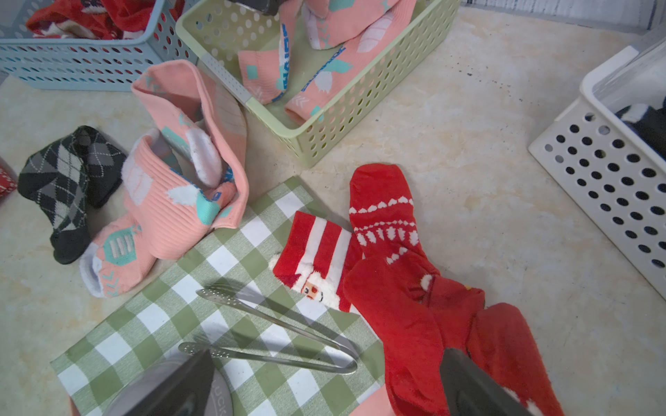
### From the camera, how far is the spot at pixel (515,363) in cm? No need to be exact. Format: JSON
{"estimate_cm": 17}

### Not the pixel distance, the real one: how far is the spot at pixel (462,401) from the spot at pixel (573,201) in cm? No need to be exact. Format: JSON
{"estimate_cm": 29}

### between the spot at pixel (573,201) and the spot at pixel (141,18) which is further from camera
Format: JSON
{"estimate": "spot at pixel (141,18)"}

### How far does the spot at pixel (145,360) lie from the point of view of this shot in cm? No need to be exact. Format: JSON
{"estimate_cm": 25}

### How much farther from the viewer is the spot at pixel (484,265) than the spot at pixel (462,401) in cm? No need to be exact. Format: JSON
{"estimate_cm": 17}

### What's the camera depth reading for the spot at pixel (340,399) in cm? No need to be exact. Format: JSON
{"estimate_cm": 22}

